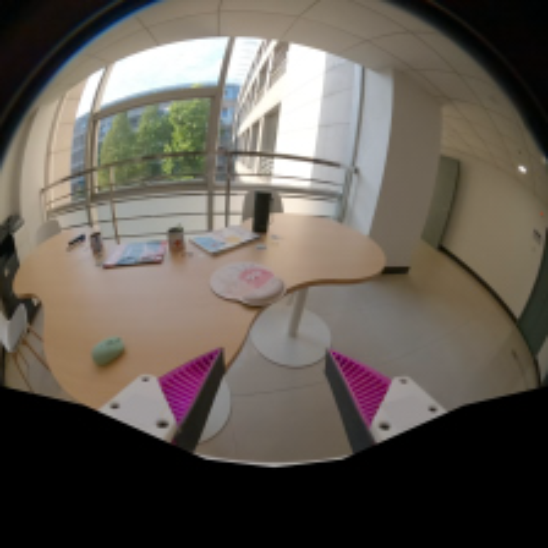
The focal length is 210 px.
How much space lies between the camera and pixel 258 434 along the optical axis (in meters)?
0.844

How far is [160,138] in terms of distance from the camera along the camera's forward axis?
1531 mm

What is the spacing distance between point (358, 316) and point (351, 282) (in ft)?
3.442

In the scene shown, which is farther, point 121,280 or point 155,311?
point 121,280

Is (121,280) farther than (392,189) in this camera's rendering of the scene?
No

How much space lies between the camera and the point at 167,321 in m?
0.501

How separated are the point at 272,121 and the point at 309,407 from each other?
2873 mm

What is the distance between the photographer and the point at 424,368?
1.214 m

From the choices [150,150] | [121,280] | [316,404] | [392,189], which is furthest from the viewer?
[392,189]

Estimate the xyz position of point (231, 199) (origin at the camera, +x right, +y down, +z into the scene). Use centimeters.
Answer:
(-44.0, -75.3, 206.6)

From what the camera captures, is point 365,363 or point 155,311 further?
point 365,363

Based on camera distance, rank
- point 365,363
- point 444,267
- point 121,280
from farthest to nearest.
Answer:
1. point 444,267
2. point 365,363
3. point 121,280

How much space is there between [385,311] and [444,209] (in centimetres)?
342.5

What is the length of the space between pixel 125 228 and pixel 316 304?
2157 mm

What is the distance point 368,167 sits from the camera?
1.910 meters

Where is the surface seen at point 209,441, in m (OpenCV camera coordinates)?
(-0.320, 0.826, 0.760)

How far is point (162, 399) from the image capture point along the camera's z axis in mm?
77

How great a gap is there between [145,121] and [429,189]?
321.9cm

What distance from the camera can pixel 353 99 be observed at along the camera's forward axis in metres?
1.783

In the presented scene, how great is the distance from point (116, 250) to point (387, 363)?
177.7cm

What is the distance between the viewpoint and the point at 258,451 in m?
0.757

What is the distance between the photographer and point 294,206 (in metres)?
2.374

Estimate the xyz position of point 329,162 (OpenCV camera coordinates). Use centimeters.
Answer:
(58.1, -117.6, 201.1)
